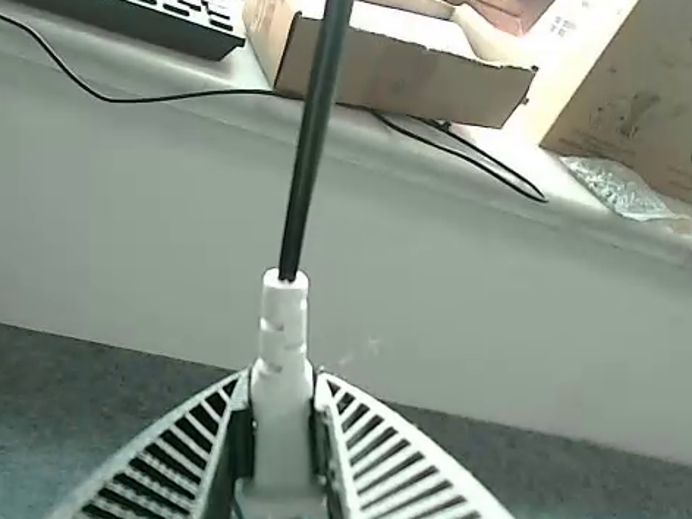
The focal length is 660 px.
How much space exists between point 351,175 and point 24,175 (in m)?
0.227

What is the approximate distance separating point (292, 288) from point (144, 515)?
1.81 inches

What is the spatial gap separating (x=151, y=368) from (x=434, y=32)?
1.132ft

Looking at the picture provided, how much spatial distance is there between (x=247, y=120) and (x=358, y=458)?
0.330 m

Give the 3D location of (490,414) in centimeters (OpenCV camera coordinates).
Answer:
(14.1, 15.2, 65.4)

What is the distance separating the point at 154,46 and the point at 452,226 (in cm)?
24.8

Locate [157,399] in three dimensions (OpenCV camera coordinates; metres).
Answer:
(-0.154, 0.115, 0.529)

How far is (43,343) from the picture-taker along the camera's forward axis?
0.529m

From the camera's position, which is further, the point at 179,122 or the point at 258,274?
the point at 258,274

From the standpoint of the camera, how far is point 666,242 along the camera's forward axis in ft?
1.671

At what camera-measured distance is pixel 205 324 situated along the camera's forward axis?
21.62 inches

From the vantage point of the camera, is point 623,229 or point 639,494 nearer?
point 623,229

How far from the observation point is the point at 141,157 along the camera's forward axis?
17.62 inches

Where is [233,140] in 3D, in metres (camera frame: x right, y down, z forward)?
(-0.075, -0.080, 0.443)

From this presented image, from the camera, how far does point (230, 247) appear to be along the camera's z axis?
50.5cm

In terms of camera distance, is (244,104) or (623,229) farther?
(623,229)

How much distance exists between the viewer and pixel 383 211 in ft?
1.622

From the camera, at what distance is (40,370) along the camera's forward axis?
509mm

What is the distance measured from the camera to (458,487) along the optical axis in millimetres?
93

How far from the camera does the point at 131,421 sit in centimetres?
50.3

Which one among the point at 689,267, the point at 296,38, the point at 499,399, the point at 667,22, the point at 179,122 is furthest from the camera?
the point at 499,399

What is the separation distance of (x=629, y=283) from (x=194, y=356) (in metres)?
0.370

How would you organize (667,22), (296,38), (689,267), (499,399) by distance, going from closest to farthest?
(296,38) → (667,22) → (689,267) → (499,399)
